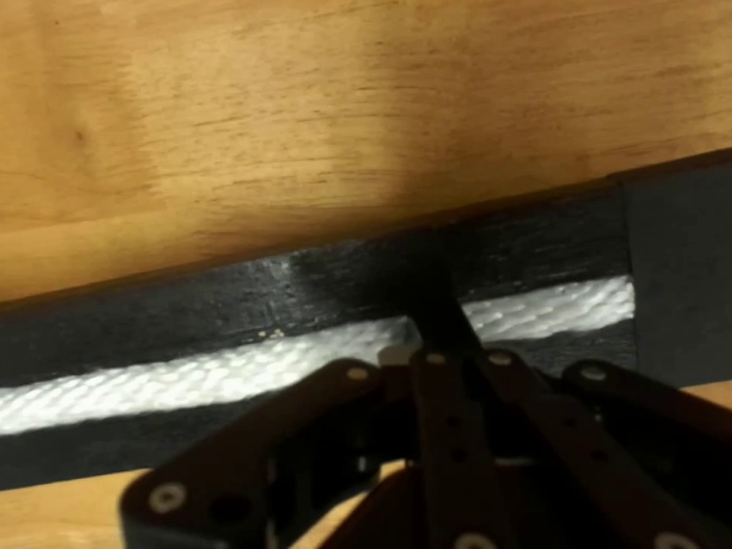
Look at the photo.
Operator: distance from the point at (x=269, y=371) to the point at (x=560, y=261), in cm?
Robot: Roughly 9.5 centimeters.
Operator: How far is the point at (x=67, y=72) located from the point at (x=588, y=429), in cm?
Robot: About 21.0 centimeters, straight-line.
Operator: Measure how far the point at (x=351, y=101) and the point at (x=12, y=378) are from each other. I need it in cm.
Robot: Looks like 15.2 centimeters.
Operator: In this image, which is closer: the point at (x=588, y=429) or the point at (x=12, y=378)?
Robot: Pretty sure it's the point at (x=588, y=429).
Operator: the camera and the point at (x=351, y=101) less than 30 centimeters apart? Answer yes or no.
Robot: Yes.
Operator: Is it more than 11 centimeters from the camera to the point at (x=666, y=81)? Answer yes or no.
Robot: Yes.
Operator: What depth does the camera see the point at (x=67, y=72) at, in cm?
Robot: 20.4 centimeters or so.
